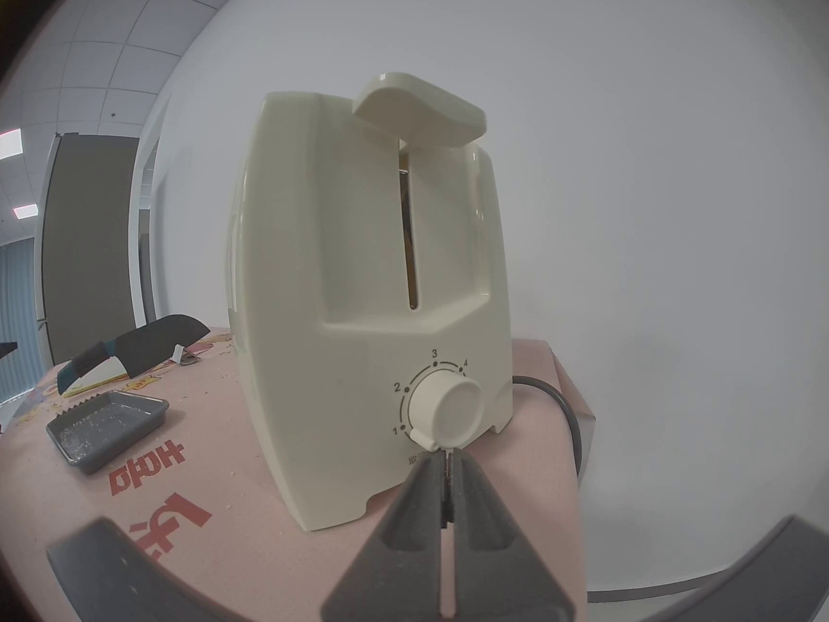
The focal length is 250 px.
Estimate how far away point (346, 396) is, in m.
0.076
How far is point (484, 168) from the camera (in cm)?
11.7
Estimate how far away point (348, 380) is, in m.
0.077
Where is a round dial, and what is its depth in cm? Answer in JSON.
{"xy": [445, 408], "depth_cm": 8.6}
